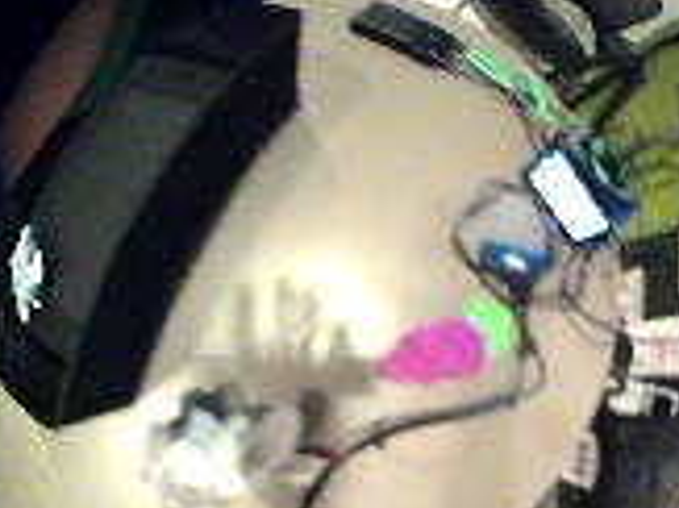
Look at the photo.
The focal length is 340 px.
Depth estimate for point (522, 306), please. Report lengths in centimetres. Tell me briefly.
Looks like 36.4 cm.
Taking 54 cm as the threshold, is point (272, 489) beyond it from the camera?
no
camera to point (568, 389) distance pls
Report lengths in centimetres. Tell me briefly.
The camera is 35.1 cm from point (568, 389).
How far are point (556, 310) and point (597, 318) from each other, in centimetres? Tell me briefly.
~8.1 cm
Estimate depth: point (414, 164). Report lengths in centimetres. Tell me briefly.
40.3 cm, roughly.
